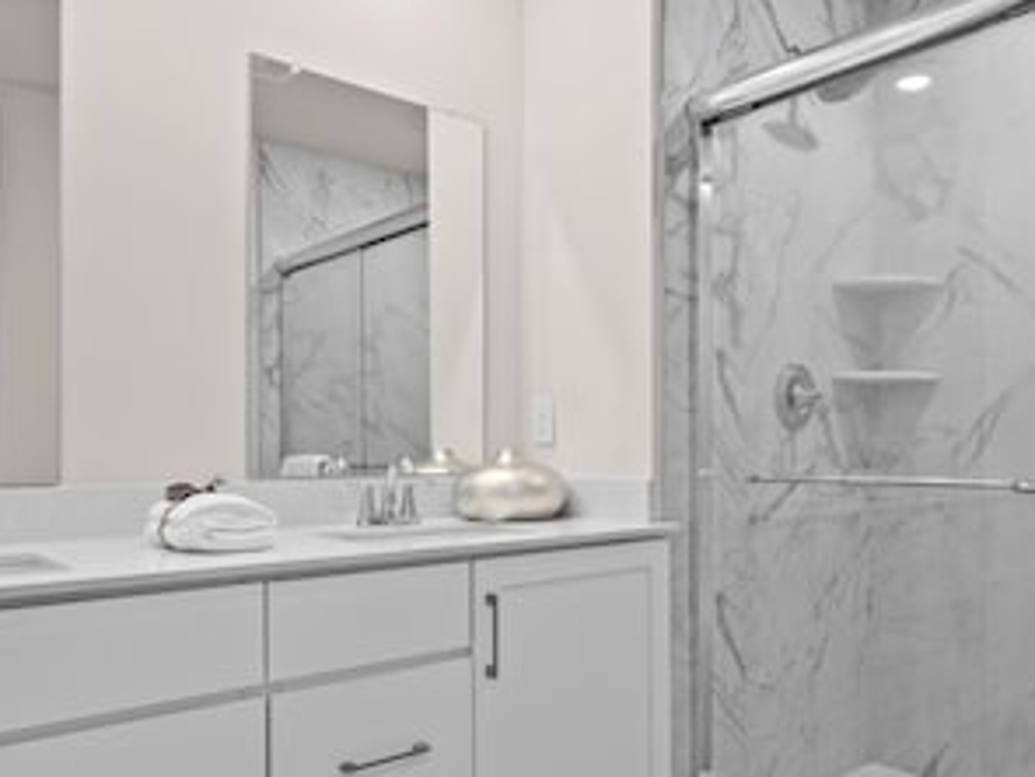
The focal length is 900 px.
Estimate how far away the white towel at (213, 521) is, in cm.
154.2
